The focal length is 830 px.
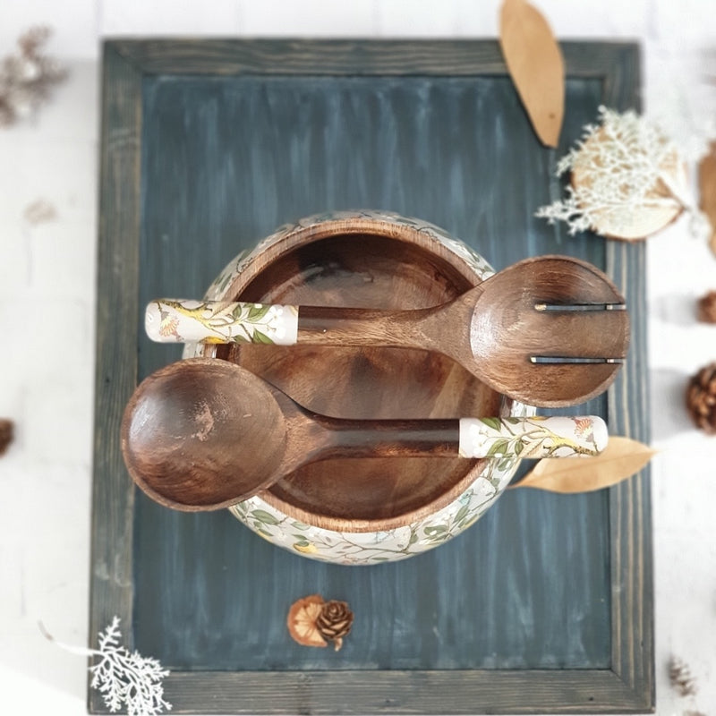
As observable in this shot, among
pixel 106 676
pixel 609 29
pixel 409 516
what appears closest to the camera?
pixel 409 516

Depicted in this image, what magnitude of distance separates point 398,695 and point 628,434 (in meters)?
0.29

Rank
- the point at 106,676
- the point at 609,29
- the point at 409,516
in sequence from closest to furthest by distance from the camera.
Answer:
the point at 409,516, the point at 106,676, the point at 609,29

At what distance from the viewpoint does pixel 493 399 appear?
24.7 inches

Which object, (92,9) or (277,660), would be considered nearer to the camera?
(277,660)

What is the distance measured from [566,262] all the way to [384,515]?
0.22 m

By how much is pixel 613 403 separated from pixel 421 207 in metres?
0.24

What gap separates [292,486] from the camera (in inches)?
24.3

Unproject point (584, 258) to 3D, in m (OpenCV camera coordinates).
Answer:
(0.20, -0.09, 0.73)

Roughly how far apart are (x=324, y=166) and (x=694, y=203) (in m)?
0.36

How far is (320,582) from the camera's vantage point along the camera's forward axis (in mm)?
702

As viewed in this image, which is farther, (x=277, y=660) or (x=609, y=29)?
(x=609, y=29)

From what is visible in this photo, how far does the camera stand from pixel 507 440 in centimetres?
54

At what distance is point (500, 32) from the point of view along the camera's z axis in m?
0.76

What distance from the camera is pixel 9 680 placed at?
30.7 inches

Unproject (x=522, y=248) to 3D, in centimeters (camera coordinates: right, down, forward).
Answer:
(14, -10, 73)

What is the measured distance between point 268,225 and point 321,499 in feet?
0.83

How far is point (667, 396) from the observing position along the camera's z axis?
2.65 feet

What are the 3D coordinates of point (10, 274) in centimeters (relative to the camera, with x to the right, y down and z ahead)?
(-34, -8, 81)

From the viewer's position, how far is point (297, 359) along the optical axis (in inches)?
24.9

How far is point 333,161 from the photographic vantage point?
0.74 m

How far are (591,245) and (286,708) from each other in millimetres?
472
